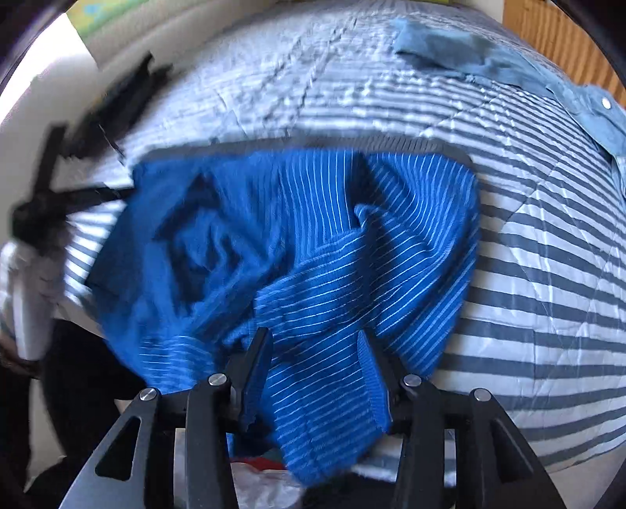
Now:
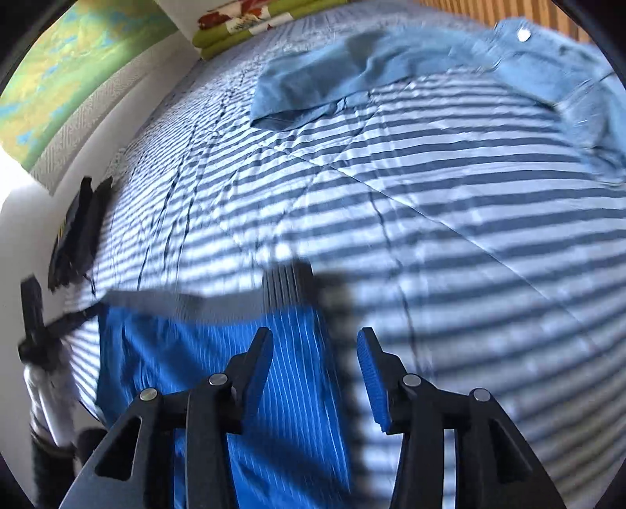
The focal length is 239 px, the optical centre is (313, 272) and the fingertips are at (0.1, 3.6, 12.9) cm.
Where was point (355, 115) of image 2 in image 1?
[481, 90]
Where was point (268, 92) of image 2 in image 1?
[417, 38]
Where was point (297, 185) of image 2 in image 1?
[441, 111]
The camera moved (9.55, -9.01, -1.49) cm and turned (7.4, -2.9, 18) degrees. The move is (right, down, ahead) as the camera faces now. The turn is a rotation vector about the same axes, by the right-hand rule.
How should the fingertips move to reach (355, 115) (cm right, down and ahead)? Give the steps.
In image 1: (481, 90)
Lens distortion: too large to triangulate
Estimated depth ≈ 20.4 cm
Right of the camera ≈ 4.4 cm
Down from the camera ≈ -16.1 cm
Offset = (right, down, depth) - fingertips = (4.4, -16.1, 20.4) - (0.1, 3.6, 12.9) = (4.3, -19.7, 7.5) cm
If I closed now, would that point be between the fingertips? no
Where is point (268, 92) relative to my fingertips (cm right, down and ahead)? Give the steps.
In image 1: (417, 38)
Lens distortion: too large to triangulate
Estimated depth ≈ 21.1 cm
Right of the camera ≈ -5.1 cm
Down from the camera ≈ -20.4 cm
Offset = (right, down, depth) - fingertips = (-5.1, -20.4, 21.1) - (0.1, 3.6, 12.9) = (-5.2, -24.0, 8.2) cm
If I closed now, would that point be between the fingertips? no
